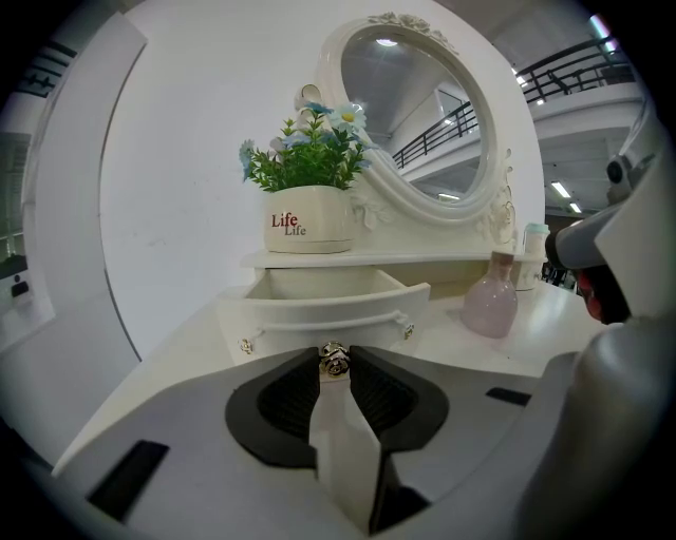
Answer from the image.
(1) Along the viewing direction, how far away is the spot at pixel (301, 359)? [inches]
Solution: It's 3.3 in away.
(2) How far from the camera would you say the spot at pixel (407, 176) is? [inches]
Solution: Approximately 11.3 in.
(3) How far is the spot at pixel (379, 372) from where the picture was taken? [inches]
Solution: I'd estimate 2.7 in.
(4) Does the spot at pixel (474, 205) or the spot at pixel (454, 258) sit farther from the camera?
Solution: The spot at pixel (474, 205) is farther.
(5) how far away is the spot at pixel (472, 255) from the camera in this shot
[inches]
Solution: I'd estimate 8.4 in.
